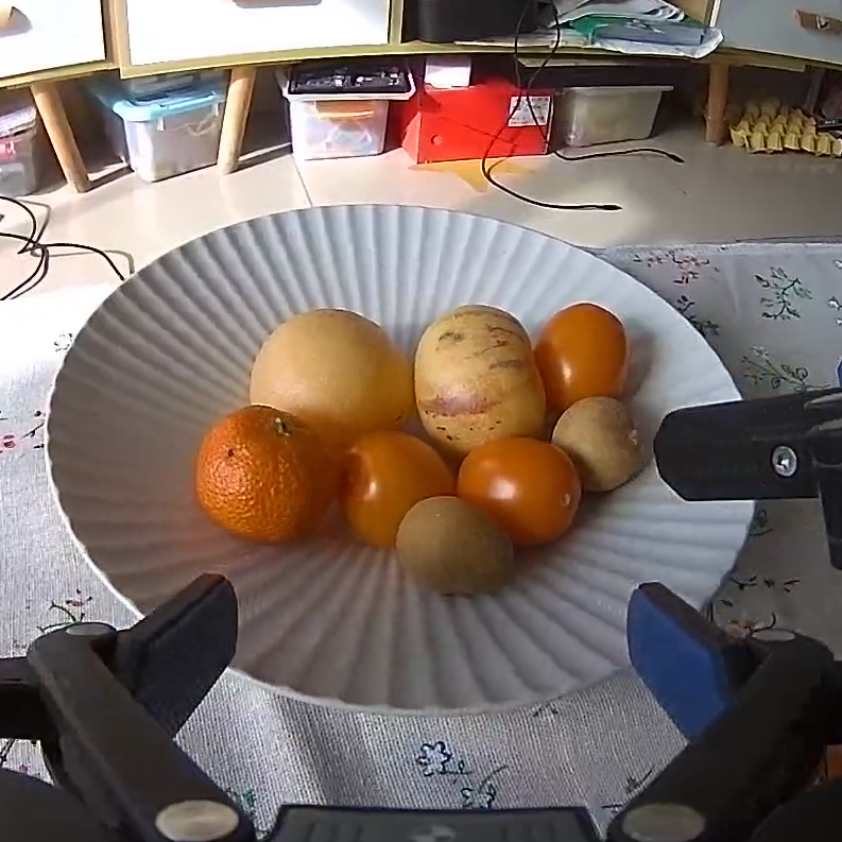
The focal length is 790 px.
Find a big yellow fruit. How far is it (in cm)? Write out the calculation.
Pixel: (332, 374)
Opposite edges: (268, 336), (408, 419)
Size in the image = √((408 − 268)² + (419 − 336)²) = 163 px
Physical size ≈ 4.8 cm
Depth = focal length × physical size ÷ size in the image = 790 × 4.8 ÷ 163 = 23.3 cm
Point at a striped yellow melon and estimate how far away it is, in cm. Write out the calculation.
Pixel: (478, 377)
Opposite edges: (458, 308), (490, 440)
Size in the image = √((490 − 458)² + (440 − 308)²) = 136 px
Physical size ≈ 4.0 cm
Depth = focal length × physical size ÷ size in the image = 790 × 4.0 ÷ 136 = 23.2 cm
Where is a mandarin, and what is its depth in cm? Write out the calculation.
Pixel: (265, 471)
Opposite edges: (202, 437), (325, 515)
Size in the image = √((325 − 202)² + (515 − 437)²) = 146 px
Physical size ≈ 3.7 cm
Depth = focal length × physical size ÷ size in the image = 790 × 3.7 ÷ 146 = 20.0 cm
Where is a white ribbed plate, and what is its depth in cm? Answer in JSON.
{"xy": [116, 428], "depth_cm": 21.2}
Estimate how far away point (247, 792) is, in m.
0.167
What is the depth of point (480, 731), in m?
0.184
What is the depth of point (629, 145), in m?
1.274
